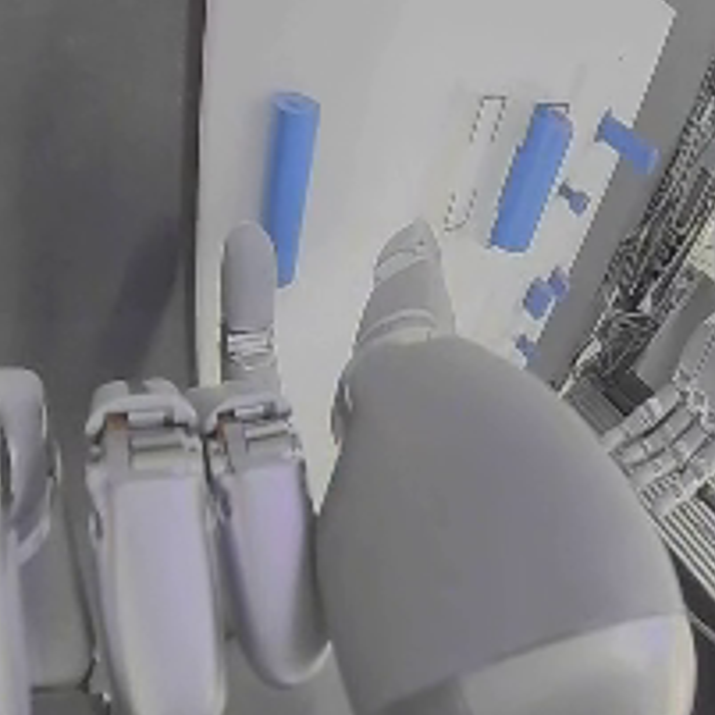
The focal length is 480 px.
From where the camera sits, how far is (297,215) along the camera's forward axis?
0.473ft

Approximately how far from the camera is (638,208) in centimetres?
56.1

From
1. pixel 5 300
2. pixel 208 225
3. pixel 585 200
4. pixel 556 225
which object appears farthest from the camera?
pixel 556 225

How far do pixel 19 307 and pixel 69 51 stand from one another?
6.1 centimetres

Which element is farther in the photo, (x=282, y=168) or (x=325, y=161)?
(x=325, y=161)

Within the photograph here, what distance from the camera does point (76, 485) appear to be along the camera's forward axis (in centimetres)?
16.8

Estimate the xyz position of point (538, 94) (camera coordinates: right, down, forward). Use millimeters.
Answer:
(95, -110, 225)

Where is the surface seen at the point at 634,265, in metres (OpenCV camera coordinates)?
(0.435, -0.113, 0.673)

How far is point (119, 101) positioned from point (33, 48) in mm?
26

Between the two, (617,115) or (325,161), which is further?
(617,115)

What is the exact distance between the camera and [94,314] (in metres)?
0.138

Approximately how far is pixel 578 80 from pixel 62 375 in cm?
28.4

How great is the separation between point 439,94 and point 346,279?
0.073m

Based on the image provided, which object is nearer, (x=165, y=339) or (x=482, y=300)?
(x=165, y=339)

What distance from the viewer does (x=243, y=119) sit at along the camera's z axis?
131 millimetres

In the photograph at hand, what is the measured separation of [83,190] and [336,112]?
0.082m

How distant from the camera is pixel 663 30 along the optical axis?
0.304 metres

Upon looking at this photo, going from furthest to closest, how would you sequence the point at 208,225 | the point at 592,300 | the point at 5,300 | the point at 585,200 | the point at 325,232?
the point at 592,300
the point at 585,200
the point at 325,232
the point at 208,225
the point at 5,300

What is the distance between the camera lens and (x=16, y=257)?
0.364 feet

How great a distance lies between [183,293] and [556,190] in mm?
250

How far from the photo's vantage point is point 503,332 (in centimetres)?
38.2

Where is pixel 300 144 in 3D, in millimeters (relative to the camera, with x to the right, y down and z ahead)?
(-16, -48, 130)

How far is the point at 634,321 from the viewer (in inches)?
33.33
